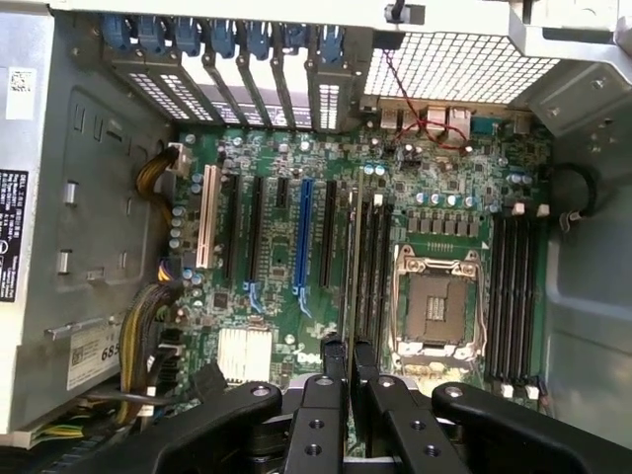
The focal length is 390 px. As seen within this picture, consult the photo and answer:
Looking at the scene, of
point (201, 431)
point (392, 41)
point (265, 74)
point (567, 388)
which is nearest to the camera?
point (201, 431)

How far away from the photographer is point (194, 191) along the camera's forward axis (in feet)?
1.075

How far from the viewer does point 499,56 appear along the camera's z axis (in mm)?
227

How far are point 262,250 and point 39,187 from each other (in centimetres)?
17.4

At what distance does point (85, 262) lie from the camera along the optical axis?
0.233 metres

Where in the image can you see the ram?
[351, 266]

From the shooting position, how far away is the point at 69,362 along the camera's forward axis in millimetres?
227

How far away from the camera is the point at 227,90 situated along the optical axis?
0.865ft

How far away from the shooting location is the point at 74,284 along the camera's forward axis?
0.224 m

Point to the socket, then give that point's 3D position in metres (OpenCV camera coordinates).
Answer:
(435,308), at (0.101, 0.056, 0.326)

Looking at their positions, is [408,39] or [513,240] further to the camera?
[513,240]

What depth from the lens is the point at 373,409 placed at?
10.2 centimetres

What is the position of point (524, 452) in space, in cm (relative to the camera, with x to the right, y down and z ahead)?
(4.6, 4.6, 8.4)

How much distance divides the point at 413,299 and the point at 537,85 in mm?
181

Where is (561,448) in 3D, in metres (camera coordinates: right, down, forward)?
(0.049, 0.042, 0.077)

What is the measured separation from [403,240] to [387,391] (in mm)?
234

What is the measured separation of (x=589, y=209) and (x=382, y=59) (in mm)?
187

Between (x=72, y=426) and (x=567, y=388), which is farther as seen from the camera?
(x=567, y=388)

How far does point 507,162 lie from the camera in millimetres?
330
